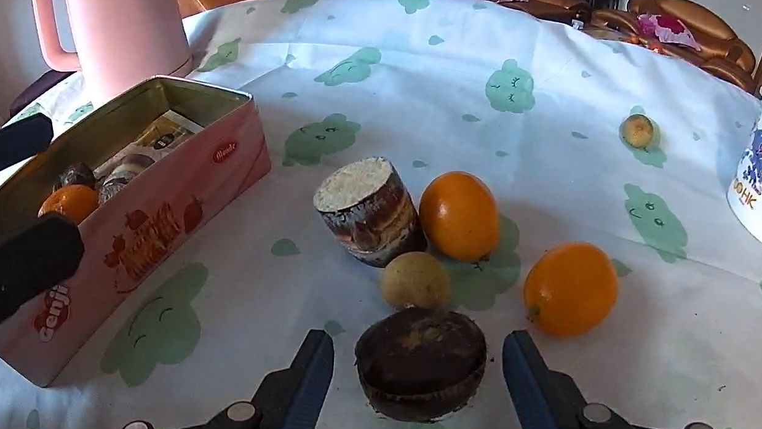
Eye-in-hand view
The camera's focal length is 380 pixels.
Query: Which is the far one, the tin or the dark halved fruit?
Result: tin
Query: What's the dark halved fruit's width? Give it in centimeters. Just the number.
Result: 4.0
